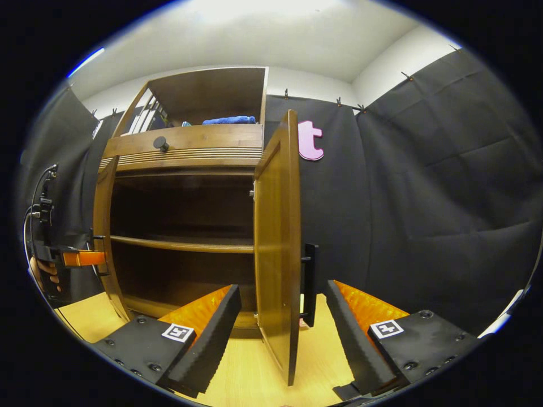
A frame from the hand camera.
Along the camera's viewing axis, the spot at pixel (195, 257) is 762 mm out.
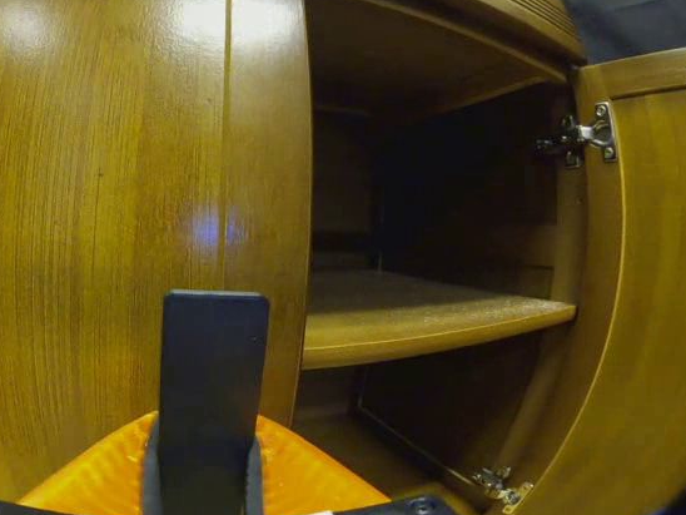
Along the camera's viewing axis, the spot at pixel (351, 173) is 551 mm out.
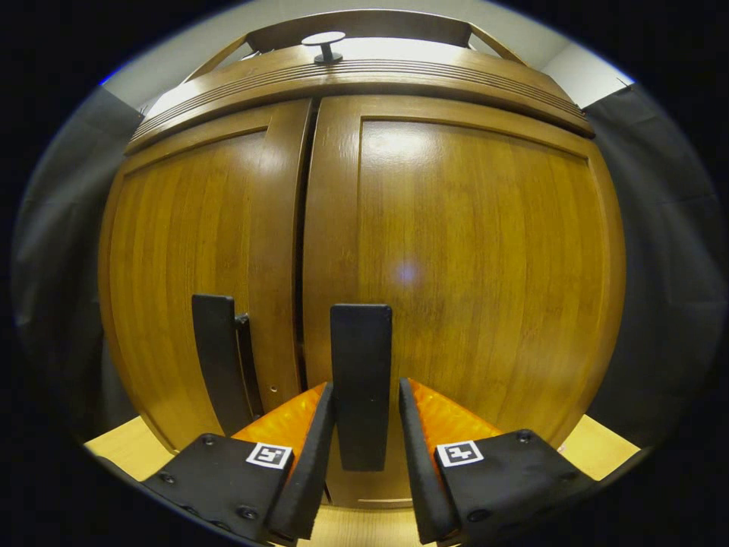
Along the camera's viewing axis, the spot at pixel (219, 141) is 156 mm out.
